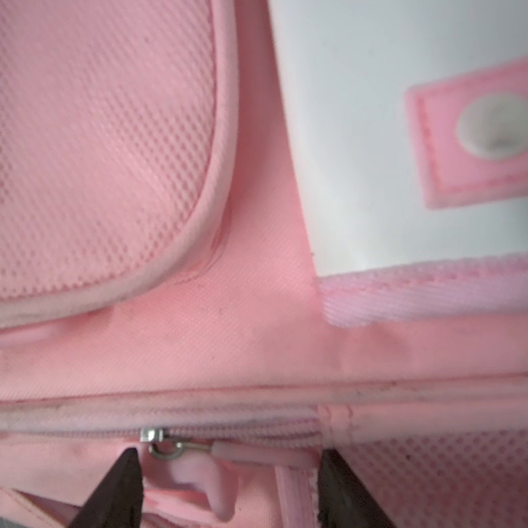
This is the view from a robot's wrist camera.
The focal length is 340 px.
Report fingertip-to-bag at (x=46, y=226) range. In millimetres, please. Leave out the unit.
73

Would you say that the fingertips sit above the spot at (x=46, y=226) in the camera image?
no

